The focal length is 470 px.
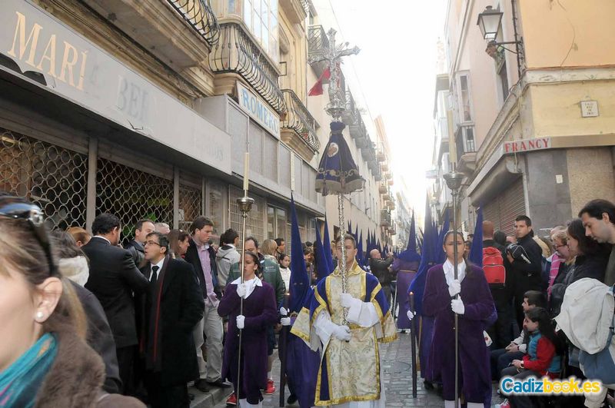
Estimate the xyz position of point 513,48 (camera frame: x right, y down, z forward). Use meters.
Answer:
(5.35, -4.02, 12.16)

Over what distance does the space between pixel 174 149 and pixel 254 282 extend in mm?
3097

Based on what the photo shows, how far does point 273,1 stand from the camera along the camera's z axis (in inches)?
518

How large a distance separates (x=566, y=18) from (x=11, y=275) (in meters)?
12.6

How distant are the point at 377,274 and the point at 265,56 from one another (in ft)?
21.5

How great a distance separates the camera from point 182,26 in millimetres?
7855

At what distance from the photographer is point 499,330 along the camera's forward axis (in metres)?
6.84

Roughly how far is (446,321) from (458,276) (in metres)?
0.53

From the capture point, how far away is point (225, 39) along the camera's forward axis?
9.98 m

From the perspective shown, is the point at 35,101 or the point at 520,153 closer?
the point at 35,101

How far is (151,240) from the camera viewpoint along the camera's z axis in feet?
15.9

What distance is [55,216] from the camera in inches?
233

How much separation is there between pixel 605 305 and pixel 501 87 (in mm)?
12589

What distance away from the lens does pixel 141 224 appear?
585 cm

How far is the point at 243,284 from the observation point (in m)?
5.49

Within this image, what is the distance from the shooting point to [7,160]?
5.31m

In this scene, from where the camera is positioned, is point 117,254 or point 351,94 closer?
point 117,254

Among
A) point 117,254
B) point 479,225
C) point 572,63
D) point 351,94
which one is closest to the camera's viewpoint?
point 117,254

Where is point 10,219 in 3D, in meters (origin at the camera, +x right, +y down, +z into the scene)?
(-0.82, 0.04, 1.30)

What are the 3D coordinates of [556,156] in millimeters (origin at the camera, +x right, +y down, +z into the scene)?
(5514, -1057, 10414)

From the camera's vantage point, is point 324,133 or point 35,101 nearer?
point 35,101

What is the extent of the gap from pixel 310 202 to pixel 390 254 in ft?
12.1

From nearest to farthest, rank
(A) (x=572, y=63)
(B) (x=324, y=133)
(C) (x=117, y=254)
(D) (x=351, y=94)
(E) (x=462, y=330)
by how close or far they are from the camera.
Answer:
(C) (x=117, y=254) < (E) (x=462, y=330) < (A) (x=572, y=63) < (B) (x=324, y=133) < (D) (x=351, y=94)
